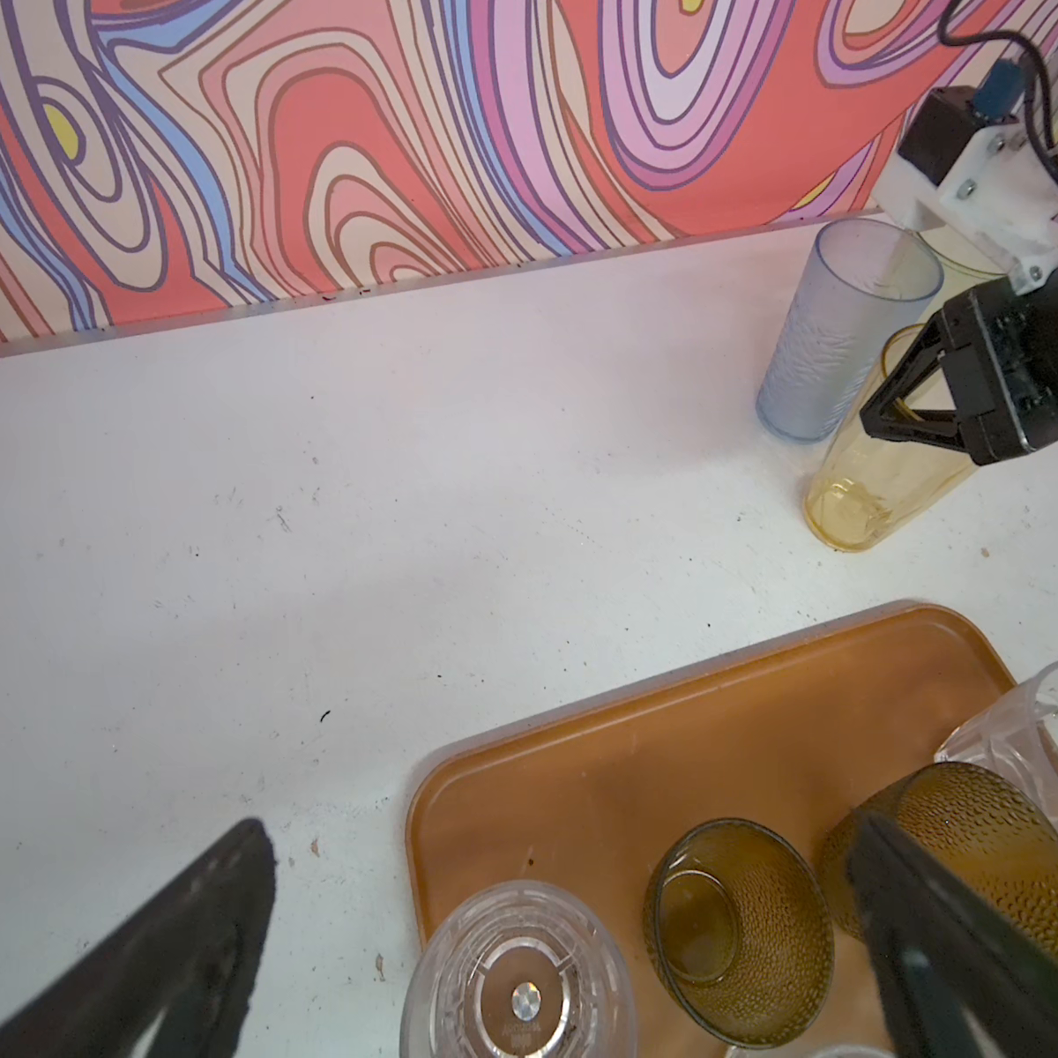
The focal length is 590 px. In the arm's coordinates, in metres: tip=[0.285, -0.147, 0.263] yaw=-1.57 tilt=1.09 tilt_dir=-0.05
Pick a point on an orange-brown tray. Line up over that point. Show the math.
Orange-brown tray: at (626, 778)
Going straight down, the gripper lands at: (512, 938)
Gap right in the picture: about 0.063 m
Gap up in the picture: about 0.071 m
Picture right, in the arm's axes = (cos(yaw), sin(yaw)) = (cos(-1.57), sin(-1.57)) = (0.001, -1.000)
Picture up, in the arm's axes = (-sin(yaw), cos(yaw)) = (1.000, 0.001)
Move = gap right * picture right + gap up * picture up = 0.063 * (0.001, -1.000) + 0.071 * (1.000, 0.001) = (0.071, -0.063) m
Goal = tip + move = (0.285, -0.147) + (0.071, -0.063) = (0.356, -0.210) m
Length of the move = sqrt(0.071^2 + (-0.063)^2) = 0.095 m
Lined up already (within 0.02 m)? 0.095 >= 0.02, so no
